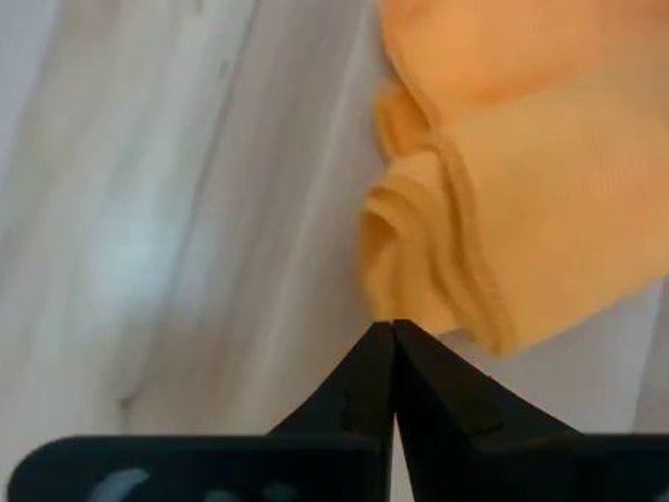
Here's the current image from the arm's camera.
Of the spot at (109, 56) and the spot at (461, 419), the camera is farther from the spot at (109, 56).
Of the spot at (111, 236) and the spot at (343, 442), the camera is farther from the spot at (111, 236).
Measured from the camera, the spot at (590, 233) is 11.9 centimeters away.
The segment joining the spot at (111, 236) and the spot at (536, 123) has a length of 12.3 centimeters.
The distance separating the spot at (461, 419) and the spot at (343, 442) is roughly 3.2 centimeters.
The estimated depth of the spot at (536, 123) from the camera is 12.2 centimeters.
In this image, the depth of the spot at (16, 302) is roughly 13.7 centimeters.
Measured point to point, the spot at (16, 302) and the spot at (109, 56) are 7.7 centimeters apart.
